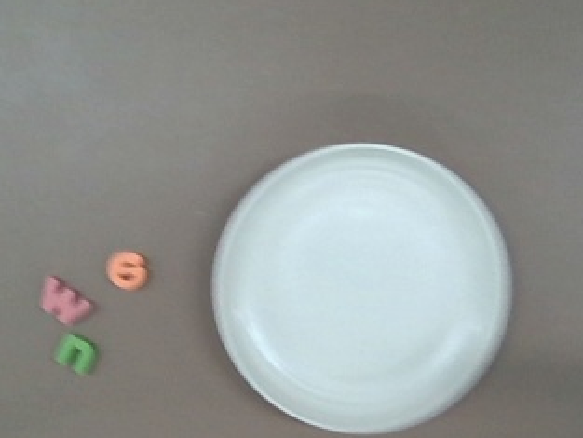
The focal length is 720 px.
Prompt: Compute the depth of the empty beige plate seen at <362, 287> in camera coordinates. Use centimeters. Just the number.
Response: 50.9

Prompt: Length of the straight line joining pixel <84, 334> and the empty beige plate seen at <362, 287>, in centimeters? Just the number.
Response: 20.4

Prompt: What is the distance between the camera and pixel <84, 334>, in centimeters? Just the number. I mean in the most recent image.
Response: 52.1

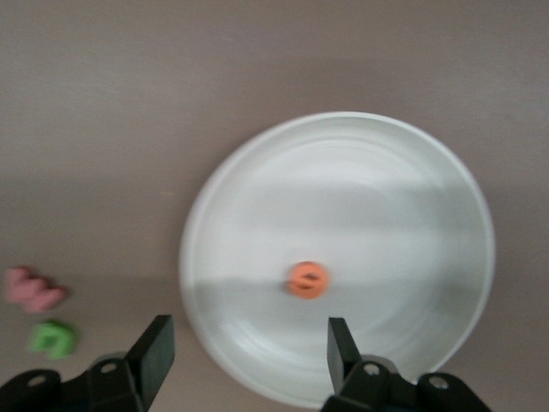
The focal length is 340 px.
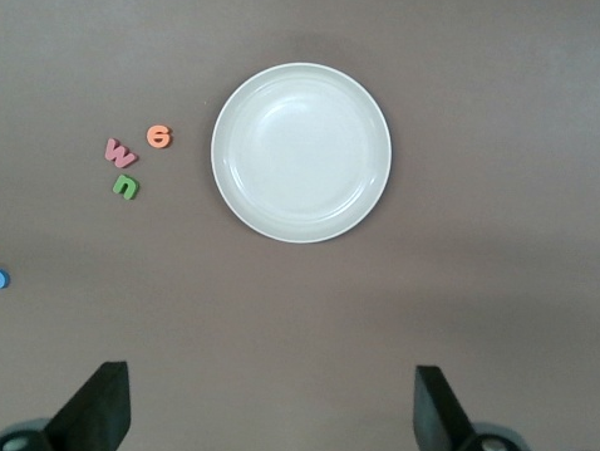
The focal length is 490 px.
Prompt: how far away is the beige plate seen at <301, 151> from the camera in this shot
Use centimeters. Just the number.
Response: 55.2

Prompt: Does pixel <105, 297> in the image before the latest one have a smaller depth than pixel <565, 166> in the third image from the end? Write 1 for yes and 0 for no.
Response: 1

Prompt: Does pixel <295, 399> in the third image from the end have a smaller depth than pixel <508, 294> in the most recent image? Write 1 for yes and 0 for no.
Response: 1

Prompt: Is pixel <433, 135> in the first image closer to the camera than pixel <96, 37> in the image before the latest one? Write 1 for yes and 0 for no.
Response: 0

